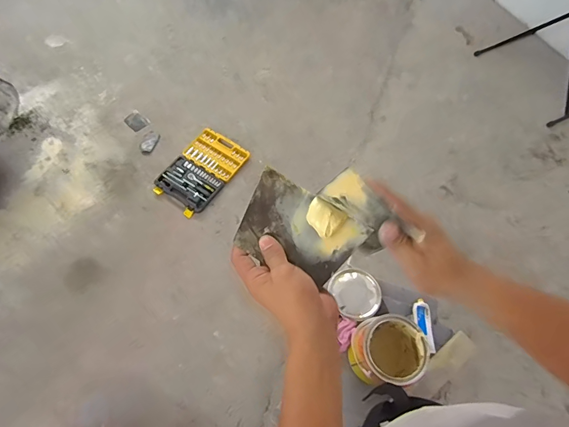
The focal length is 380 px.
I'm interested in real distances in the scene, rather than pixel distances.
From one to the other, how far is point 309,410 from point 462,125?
6.601 feet

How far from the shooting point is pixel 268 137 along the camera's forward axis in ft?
6.37

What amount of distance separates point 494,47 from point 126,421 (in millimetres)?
2647

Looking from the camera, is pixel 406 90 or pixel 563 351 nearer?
pixel 563 351

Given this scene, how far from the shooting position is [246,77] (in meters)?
2.16

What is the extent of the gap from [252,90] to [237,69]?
0.914ft

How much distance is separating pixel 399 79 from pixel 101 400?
6.826 feet

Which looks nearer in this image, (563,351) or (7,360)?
(563,351)

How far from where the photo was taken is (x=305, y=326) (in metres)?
0.38

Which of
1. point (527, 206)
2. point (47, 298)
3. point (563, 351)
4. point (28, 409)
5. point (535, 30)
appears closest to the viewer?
point (563, 351)

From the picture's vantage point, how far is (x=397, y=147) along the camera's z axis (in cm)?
201.7

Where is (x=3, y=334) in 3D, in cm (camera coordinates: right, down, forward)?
(-111.7, 48.2, 150.4)

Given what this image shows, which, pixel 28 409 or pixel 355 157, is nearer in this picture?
pixel 28 409

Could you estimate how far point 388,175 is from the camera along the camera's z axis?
1992 mm

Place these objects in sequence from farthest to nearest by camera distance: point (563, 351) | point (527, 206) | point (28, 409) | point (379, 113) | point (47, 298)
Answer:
point (379, 113)
point (527, 206)
point (47, 298)
point (28, 409)
point (563, 351)

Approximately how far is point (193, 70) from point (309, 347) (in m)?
2.15

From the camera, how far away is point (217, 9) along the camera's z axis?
2.44m

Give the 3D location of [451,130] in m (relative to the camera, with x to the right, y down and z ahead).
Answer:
(0.884, -0.441, 2.003)

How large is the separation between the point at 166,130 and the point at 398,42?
140.5 centimetres

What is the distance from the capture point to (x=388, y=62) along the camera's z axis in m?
2.14

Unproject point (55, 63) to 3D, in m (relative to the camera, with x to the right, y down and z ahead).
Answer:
(-1.322, -0.867, 2.187)

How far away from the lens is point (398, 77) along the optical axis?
2.12 m

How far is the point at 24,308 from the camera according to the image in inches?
61.03
